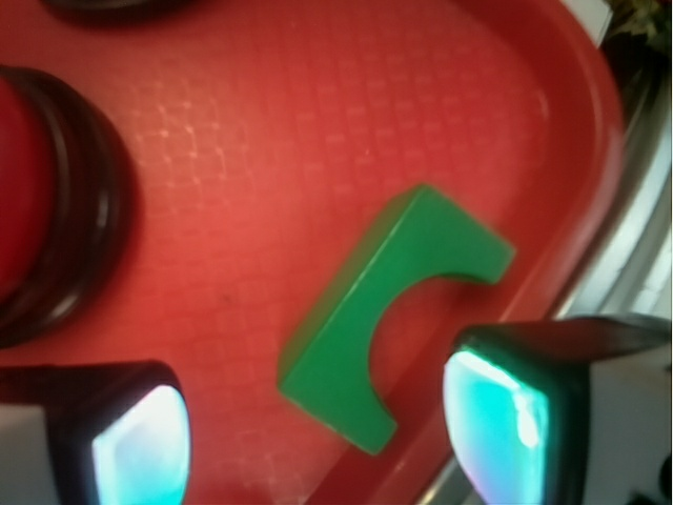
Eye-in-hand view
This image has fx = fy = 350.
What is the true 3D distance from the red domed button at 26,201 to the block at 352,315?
3.2 in
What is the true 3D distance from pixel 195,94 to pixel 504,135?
4.1 in
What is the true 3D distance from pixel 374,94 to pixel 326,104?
0.6 in
